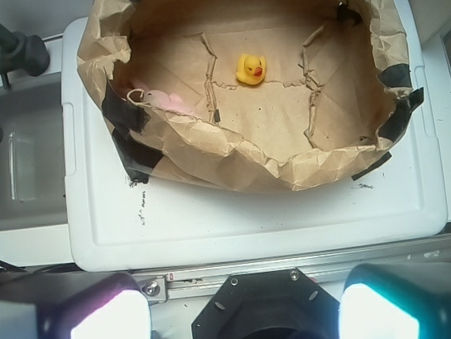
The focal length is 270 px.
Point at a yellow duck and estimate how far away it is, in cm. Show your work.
Location: (251, 69)
Edges: (236, 67), (265, 72)
Size in the image = √((265 - 236)² + (72 - 67)²) = 29 px
Physical size ≈ 3.2 cm
Depth = focal length × physical size / size in the image = 270 × 3.2 / 29 = 29.8 cm
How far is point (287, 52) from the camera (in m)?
0.296
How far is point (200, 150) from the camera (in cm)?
18.4
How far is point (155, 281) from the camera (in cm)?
29.3
